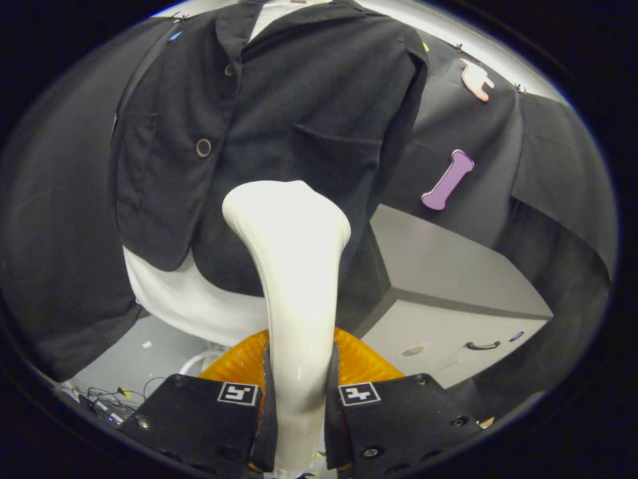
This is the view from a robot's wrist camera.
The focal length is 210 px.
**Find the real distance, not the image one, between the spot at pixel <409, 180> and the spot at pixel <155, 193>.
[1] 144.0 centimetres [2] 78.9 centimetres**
2

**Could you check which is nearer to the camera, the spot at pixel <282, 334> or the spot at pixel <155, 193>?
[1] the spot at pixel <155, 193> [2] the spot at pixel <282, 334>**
2

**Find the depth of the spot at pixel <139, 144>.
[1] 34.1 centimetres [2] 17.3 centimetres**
2

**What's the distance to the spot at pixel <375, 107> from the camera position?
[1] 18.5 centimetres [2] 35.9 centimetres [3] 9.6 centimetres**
1

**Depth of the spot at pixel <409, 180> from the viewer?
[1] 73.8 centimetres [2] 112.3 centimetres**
1

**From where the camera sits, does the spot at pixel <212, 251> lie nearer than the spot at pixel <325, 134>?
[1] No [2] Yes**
1

